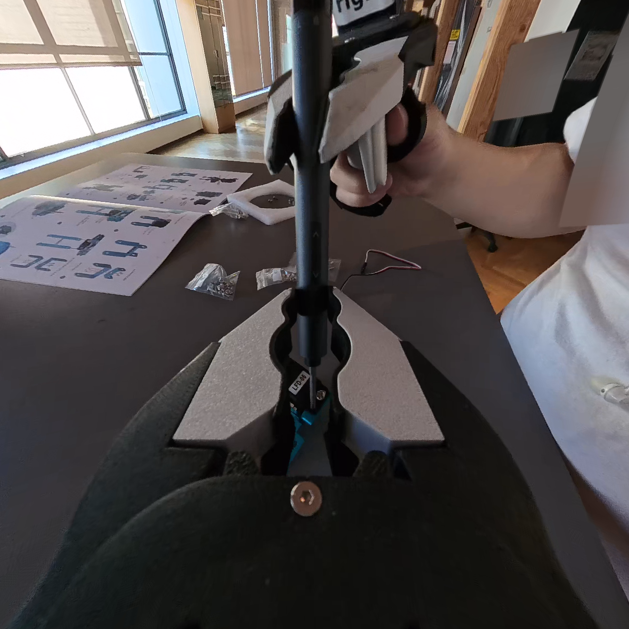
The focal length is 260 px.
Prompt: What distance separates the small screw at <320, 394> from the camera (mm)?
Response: around 166 millimetres

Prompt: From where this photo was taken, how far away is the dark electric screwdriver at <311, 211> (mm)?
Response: around 116 millimetres

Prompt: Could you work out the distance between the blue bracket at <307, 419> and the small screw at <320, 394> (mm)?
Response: around 17 millimetres

